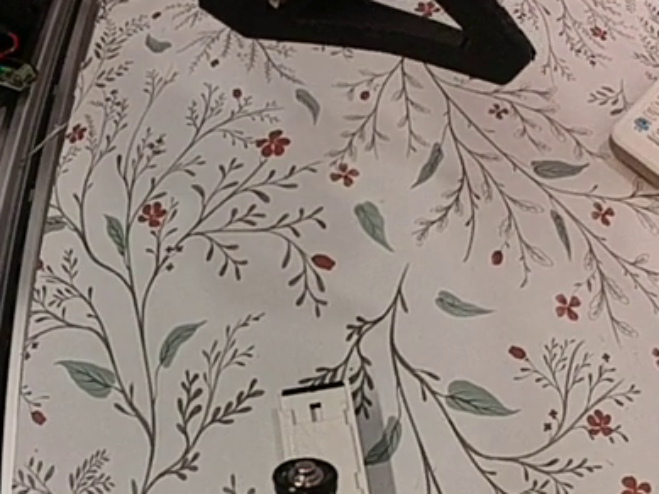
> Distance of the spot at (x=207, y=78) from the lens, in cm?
about 35.3 cm
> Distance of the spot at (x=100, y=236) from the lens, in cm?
about 29.2 cm
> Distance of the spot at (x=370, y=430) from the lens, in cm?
about 23.2 cm
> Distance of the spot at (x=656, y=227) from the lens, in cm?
about 27.9 cm
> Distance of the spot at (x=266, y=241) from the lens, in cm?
about 28.4 cm
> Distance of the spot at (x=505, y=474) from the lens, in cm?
about 21.9 cm
